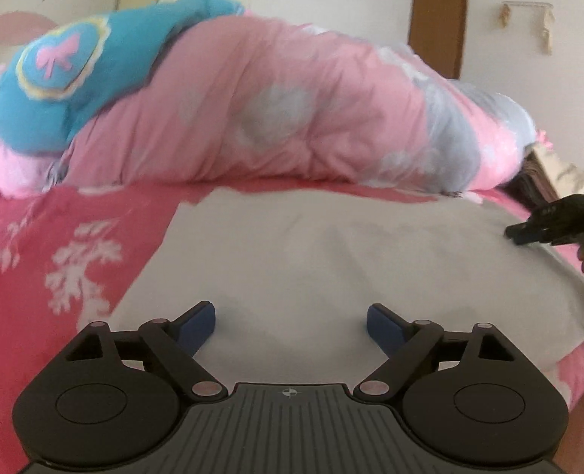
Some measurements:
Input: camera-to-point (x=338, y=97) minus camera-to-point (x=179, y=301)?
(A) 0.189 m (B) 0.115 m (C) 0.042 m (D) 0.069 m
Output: (A)
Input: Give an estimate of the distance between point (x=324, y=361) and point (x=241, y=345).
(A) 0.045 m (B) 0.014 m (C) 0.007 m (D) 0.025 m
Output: (A)
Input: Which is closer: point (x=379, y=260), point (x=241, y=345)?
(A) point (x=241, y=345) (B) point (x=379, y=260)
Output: (A)
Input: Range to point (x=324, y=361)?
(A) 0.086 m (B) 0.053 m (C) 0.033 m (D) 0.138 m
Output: (D)
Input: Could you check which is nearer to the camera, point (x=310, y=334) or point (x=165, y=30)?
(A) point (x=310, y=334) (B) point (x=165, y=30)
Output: (A)
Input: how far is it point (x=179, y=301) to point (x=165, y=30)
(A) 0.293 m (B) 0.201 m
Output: (A)
